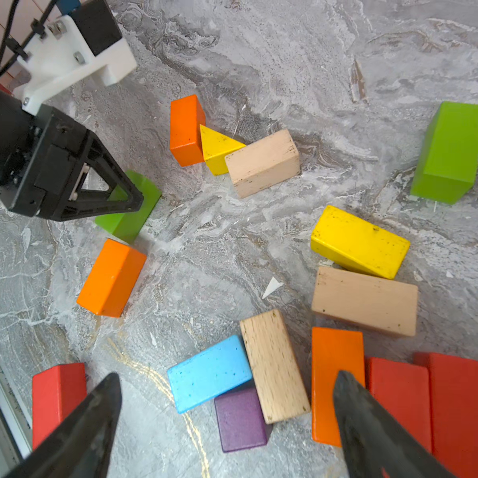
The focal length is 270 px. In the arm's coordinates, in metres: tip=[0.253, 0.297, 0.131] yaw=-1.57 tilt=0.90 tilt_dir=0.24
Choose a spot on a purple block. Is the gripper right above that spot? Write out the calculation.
Purple block: pixel (243, 429)
Going straight down, the gripper lands at: (269, 375)
Offset right in the image ~ -0.018 m
Offset up in the image ~ -0.029 m
Image right, in the arm's axes = (cos(yaw), sin(yaw)) = (cos(-1.57), sin(-1.57)) = (0.001, -1.000)
Image up, in the arm's axes = (-sin(yaw), cos(yaw)) = (1.000, 0.001)
Move = offset right * image right + offset up * image up = -0.018 * (0.001, -1.000) + (-0.029) * (1.000, 0.001) = (-0.029, 0.018) m
Goal = tip + move = (0.253, 0.297) + (-0.029, 0.018) = (0.224, 0.315) m
Distance to move = sqrt((-0.029)**2 + 0.018**2) = 0.034 m
Lined up (within 0.02 m)? 0.034 >= 0.02, so no
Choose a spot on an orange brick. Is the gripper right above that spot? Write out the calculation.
Orange brick: pixel (115, 271)
Going straight down, the gripper lands at: (269, 375)
Offset right in the image ~ -0.131 m
Offset up in the image ~ 0.073 m
Image right, in the arm's axes = (cos(yaw), sin(yaw)) = (cos(-1.57), sin(-1.57)) = (0.001, -1.000)
Image up, in the arm's axes = (-sin(yaw), cos(yaw)) = (1.000, 0.001)
Move = offset right * image right + offset up * image up = -0.131 * (0.001, -1.000) + 0.073 * (1.000, 0.001) = (0.073, 0.131) m
Goal = tip + move = (0.253, 0.297) + (0.073, 0.131) = (0.326, 0.428) m
Distance to move = sqrt(0.073**2 + 0.131**2) = 0.150 m
Lined up (within 0.02 m)? 0.150 >= 0.02, so no
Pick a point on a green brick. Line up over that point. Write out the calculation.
Green brick: pixel (447, 166)
Going straight down, the gripper lands at: (269, 375)
Offset right in the image ~ 0.129 m
Offset up in the image ~ 0.123 m
Image right, in the arm's axes = (cos(yaw), sin(yaw)) = (cos(-1.57), sin(-1.57)) = (0.001, -1.000)
Image up, in the arm's axes = (-sin(yaw), cos(yaw)) = (1.000, 0.001)
Move = offset right * image right + offset up * image up = 0.129 * (0.001, -1.000) + 0.123 * (1.000, 0.001) = (0.123, -0.129) m
Goal = tip + move = (0.253, 0.297) + (0.123, -0.129) = (0.376, 0.168) m
Distance to move = sqrt(0.123**2 + (-0.129)**2) = 0.178 m
Lined up already (within 0.02 m)? 0.178 >= 0.02, so no
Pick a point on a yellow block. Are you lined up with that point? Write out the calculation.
Yellow block: pixel (368, 249)
Going straight down, the gripper lands at: (269, 375)
Offset right in the image ~ 0.071 m
Offset up in the image ~ 0.073 m
Image right, in the arm's axes = (cos(yaw), sin(yaw)) = (cos(-1.57), sin(-1.57)) = (0.001, -1.000)
Image up, in the arm's axes = (-sin(yaw), cos(yaw)) = (1.000, 0.001)
Move = offset right * image right + offset up * image up = 0.071 * (0.001, -1.000) + 0.073 * (1.000, 0.001) = (0.073, -0.071) m
Goal = tip + move = (0.253, 0.297) + (0.073, -0.071) = (0.326, 0.226) m
Distance to move = sqrt(0.073**2 + (-0.071)**2) = 0.102 m
Lined up (within 0.02 m)? 0.102 >= 0.02, so no
